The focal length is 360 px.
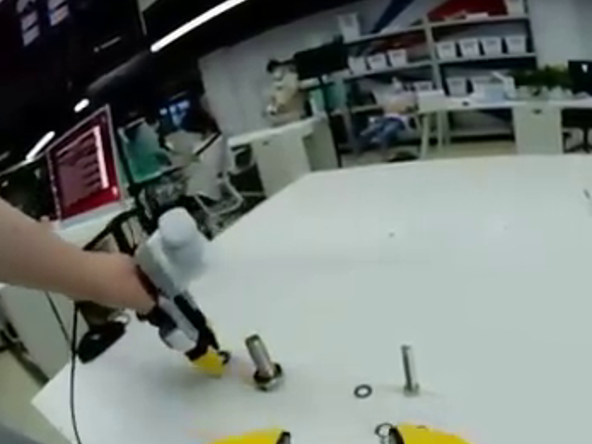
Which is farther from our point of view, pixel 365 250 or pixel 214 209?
pixel 214 209

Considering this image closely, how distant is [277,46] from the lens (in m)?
5.786

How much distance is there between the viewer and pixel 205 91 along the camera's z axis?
21.077 feet

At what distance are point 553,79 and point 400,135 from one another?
2.158 m

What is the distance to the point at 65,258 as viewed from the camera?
1.028 ft

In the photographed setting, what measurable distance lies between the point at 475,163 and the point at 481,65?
14.772 feet

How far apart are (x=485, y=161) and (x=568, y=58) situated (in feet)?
15.037

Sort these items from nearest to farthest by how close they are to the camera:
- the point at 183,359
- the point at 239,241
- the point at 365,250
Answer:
the point at 183,359
the point at 365,250
the point at 239,241

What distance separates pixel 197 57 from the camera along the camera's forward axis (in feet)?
20.679

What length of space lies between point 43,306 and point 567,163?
98.01 inches

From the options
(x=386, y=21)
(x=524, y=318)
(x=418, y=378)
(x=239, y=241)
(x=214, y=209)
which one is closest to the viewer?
(x=418, y=378)

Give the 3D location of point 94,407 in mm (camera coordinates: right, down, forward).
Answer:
(-306, 259, 422)

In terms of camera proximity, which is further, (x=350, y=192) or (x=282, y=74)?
(x=282, y=74)

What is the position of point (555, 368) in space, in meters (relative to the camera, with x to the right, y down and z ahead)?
(0.264, 0.141, 0.277)

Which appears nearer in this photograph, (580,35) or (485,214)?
(485,214)

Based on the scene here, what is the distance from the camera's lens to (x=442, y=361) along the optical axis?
34.6 centimetres

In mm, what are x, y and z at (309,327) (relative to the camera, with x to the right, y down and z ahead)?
(18, 143, 481)

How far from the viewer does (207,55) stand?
6.316m

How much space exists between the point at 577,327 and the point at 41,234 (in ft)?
1.957

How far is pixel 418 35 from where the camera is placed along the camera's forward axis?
187.15 inches

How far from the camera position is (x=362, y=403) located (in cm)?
32.5

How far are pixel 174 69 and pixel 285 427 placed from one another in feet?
21.554

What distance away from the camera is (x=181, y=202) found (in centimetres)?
288.4
